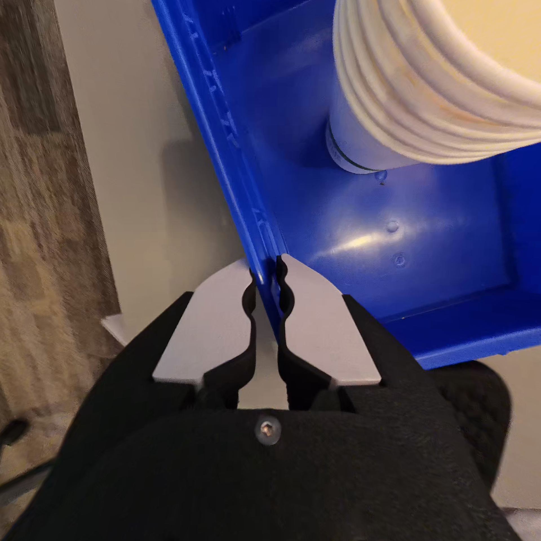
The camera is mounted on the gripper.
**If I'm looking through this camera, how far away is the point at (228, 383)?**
The camera is 70 mm from the point at (228, 383).

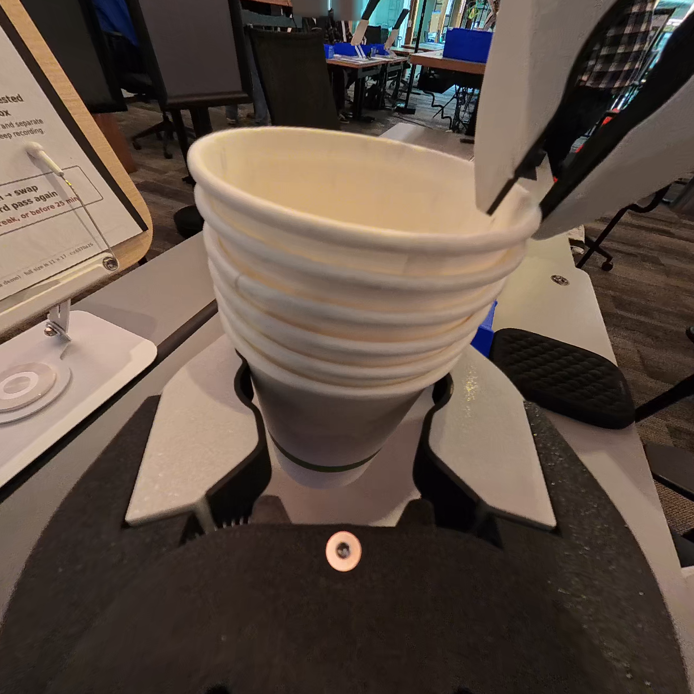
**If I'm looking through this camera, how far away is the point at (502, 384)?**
The camera is 94 mm from the point at (502, 384).

